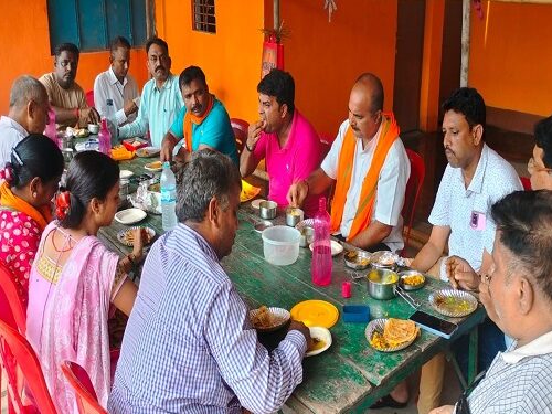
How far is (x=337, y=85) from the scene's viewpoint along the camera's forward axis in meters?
7.01

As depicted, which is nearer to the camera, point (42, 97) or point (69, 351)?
point (69, 351)

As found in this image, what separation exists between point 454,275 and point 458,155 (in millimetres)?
610

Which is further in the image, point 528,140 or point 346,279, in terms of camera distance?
point 528,140

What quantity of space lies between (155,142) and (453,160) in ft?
10.0

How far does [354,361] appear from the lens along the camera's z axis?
6.75ft

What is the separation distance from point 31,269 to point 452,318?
1.65 m

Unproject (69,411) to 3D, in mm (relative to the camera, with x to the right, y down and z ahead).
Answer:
(-785, 776, 2370)

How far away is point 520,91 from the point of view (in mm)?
8513

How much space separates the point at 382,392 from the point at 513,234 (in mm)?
806

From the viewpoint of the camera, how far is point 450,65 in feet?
29.5

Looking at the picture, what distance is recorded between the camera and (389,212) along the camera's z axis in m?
3.30

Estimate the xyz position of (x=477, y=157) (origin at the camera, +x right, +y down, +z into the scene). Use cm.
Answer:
(92, -23, 279)

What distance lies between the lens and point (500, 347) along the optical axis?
105 inches

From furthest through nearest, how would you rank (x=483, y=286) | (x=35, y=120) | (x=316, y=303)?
(x=35, y=120) → (x=316, y=303) → (x=483, y=286)

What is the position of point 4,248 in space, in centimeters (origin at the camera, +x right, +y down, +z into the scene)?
(-116, 18, 268)

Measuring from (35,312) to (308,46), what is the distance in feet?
16.2

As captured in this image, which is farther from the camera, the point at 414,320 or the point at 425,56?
the point at 425,56

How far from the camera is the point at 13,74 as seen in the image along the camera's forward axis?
23.1 ft

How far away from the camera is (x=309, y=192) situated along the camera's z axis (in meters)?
3.78

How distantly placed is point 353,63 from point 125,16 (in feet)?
9.30

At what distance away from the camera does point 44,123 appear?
377 centimetres

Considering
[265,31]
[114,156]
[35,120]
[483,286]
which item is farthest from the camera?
[265,31]
